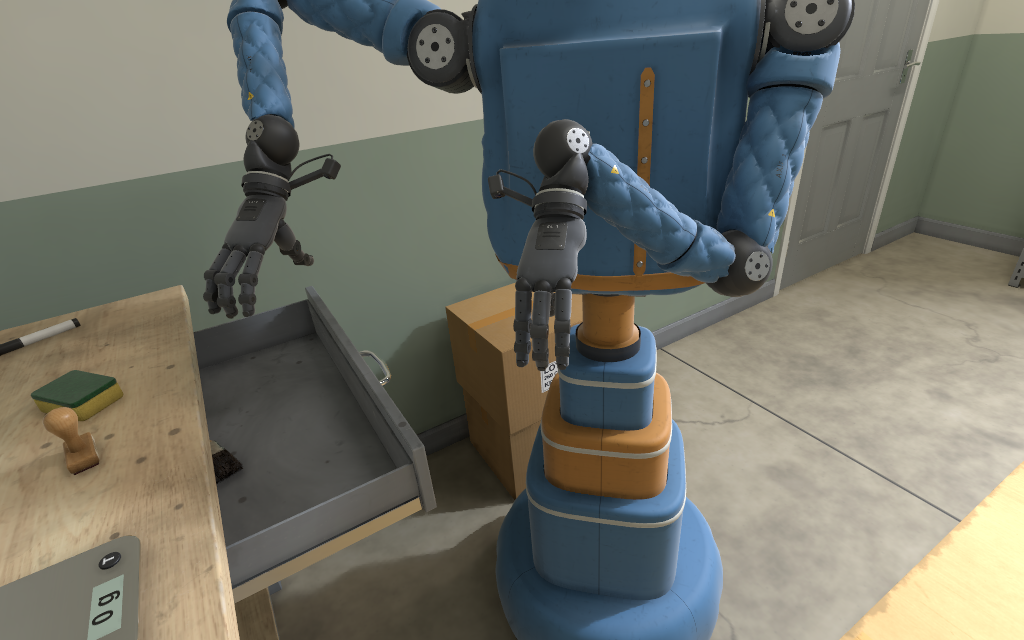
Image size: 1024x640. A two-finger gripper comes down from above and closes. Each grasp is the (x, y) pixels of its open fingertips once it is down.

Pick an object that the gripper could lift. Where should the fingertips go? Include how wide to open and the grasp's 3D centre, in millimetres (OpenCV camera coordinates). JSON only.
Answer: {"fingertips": [[41, 441], [92, 420]], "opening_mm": 52, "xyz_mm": [-539, 134, 639]}

